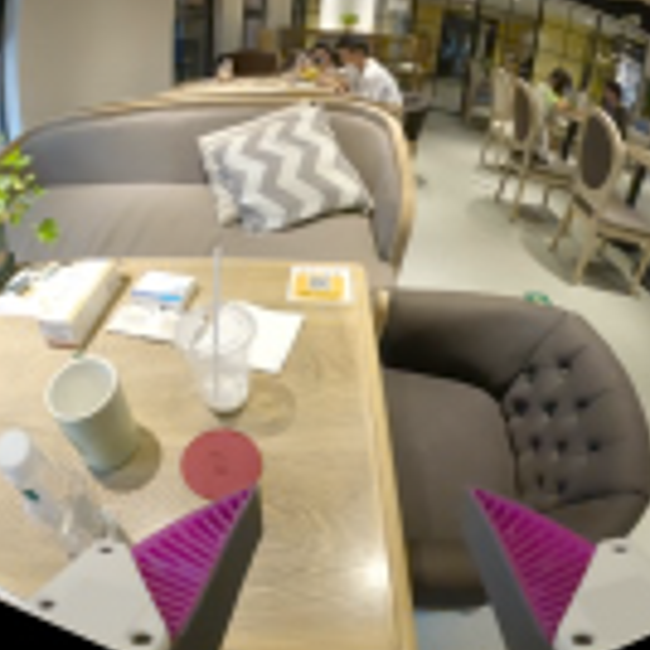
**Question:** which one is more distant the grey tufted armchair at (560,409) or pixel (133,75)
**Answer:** pixel (133,75)

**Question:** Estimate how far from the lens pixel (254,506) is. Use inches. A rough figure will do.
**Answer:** about 6 inches

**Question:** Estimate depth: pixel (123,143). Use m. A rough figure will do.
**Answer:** about 1.43 metres

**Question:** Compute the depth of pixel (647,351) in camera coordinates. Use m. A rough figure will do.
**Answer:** about 1.68 metres

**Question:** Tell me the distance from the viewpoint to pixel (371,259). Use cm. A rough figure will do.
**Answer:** about 117 centimetres

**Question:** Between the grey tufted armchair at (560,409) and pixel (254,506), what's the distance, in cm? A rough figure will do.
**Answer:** about 70 centimetres

